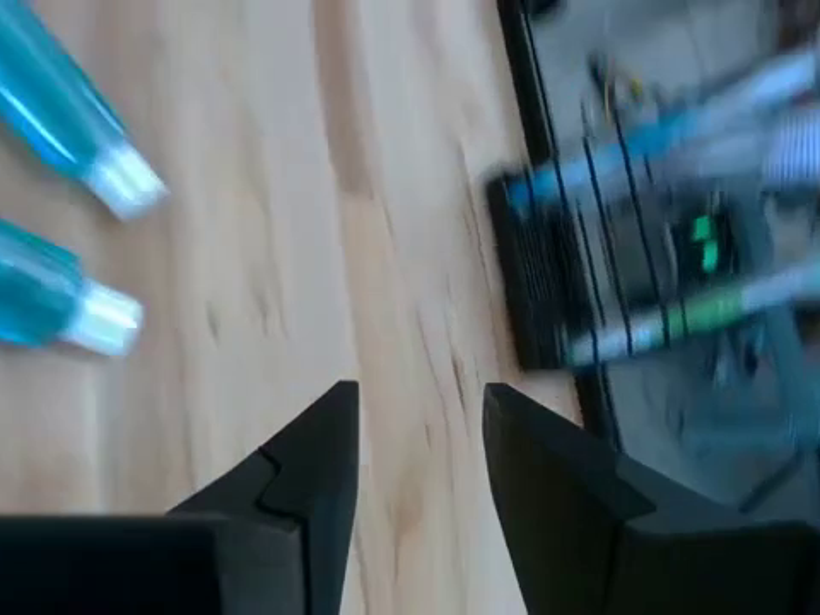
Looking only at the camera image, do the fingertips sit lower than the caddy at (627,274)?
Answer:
Yes
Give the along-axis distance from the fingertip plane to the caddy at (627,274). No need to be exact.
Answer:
0.28m
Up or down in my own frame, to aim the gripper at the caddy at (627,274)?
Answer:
Down
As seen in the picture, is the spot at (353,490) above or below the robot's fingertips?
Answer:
Below
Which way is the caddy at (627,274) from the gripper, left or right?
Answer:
Right
